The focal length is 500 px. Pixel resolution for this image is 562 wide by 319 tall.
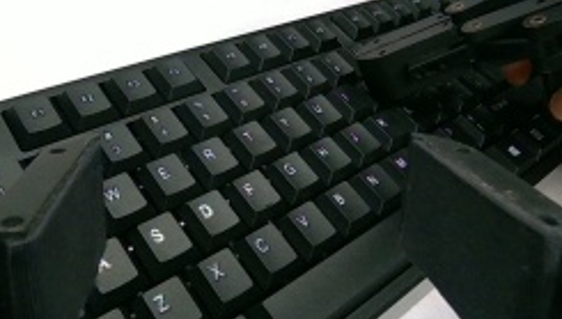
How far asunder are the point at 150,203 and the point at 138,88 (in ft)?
0.15

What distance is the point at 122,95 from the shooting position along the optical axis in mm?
178

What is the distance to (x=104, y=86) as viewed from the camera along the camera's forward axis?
182 millimetres

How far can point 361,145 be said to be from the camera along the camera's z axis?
205 mm

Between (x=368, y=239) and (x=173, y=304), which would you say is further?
(x=368, y=239)

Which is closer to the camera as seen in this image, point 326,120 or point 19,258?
point 19,258

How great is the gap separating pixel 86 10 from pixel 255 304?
170mm

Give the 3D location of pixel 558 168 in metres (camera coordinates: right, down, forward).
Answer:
(0.142, 0.004, 0.277)

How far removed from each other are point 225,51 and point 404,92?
3.11 inches

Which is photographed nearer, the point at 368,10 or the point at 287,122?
the point at 287,122

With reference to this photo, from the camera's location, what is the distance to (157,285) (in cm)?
14.1

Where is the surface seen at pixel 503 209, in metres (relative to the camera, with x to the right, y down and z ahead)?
(0.032, 0.007, 0.077)

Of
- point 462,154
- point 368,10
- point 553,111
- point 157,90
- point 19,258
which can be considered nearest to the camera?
point 19,258

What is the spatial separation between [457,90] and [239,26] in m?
0.12

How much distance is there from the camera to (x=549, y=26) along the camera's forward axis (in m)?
0.19

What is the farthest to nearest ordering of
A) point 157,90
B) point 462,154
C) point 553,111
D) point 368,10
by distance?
point 368,10 → point 553,111 → point 157,90 → point 462,154

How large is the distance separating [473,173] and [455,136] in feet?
0.51

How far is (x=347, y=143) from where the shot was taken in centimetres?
20.5

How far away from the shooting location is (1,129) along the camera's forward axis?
0.508 ft

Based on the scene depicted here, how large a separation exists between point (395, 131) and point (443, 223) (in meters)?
0.13

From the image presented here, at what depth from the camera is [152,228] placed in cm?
15.0

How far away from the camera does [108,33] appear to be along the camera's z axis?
23.1cm

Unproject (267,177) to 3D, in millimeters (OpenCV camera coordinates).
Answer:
(-6, 7, 184)
